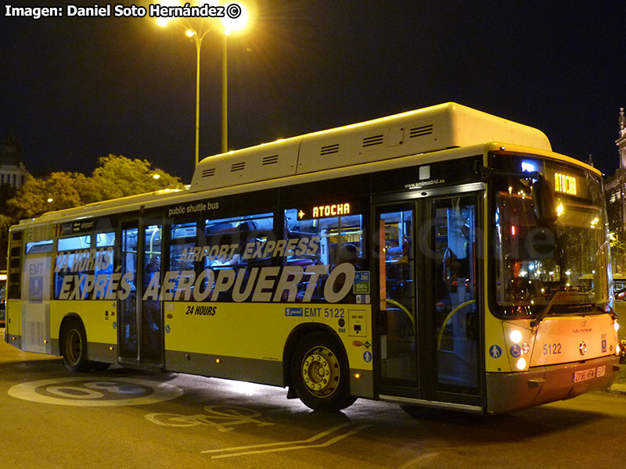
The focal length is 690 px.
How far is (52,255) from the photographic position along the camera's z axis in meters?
14.3

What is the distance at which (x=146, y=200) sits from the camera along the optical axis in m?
12.4

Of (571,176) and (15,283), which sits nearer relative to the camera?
(571,176)

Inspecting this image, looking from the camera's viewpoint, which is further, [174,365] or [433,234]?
[174,365]

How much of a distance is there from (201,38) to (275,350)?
10.7 meters

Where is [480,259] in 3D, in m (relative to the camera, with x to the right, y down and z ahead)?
(1.75, 0.26, 7.26)

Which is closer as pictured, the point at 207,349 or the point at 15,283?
the point at 207,349

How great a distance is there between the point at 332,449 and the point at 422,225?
266 cm

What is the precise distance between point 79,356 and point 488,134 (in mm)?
9113

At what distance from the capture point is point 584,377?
7.71 m

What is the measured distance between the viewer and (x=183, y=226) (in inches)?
443

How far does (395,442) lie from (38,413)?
4.67 metres

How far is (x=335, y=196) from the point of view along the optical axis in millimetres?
9031

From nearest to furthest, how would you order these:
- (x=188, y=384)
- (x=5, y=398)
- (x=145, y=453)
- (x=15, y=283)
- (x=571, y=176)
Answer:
(x=145, y=453), (x=571, y=176), (x=5, y=398), (x=188, y=384), (x=15, y=283)

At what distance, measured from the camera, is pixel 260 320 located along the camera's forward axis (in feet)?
32.1

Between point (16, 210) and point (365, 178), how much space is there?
144 feet

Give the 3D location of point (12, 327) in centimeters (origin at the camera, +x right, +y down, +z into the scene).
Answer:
(-667, 206, 1538)

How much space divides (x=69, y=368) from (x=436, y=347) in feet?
29.2

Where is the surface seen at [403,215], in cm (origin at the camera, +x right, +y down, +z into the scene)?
(107, -23, 819)

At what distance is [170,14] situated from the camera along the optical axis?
17.1 meters

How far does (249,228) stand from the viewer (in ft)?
33.1

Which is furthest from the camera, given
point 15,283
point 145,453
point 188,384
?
point 15,283

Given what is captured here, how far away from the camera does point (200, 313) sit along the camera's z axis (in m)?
10.7
